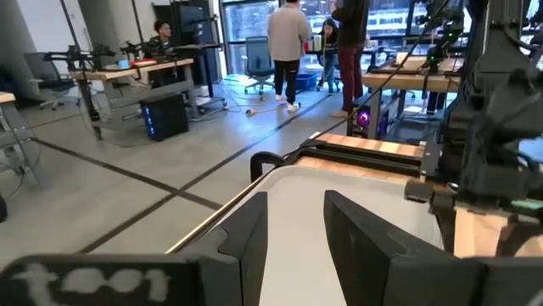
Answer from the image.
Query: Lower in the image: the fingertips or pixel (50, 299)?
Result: pixel (50, 299)
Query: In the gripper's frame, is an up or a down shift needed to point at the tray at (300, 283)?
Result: down
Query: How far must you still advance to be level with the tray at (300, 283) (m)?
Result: 0.215 m
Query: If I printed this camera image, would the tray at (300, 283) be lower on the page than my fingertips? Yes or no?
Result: yes
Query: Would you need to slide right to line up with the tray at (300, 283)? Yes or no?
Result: yes
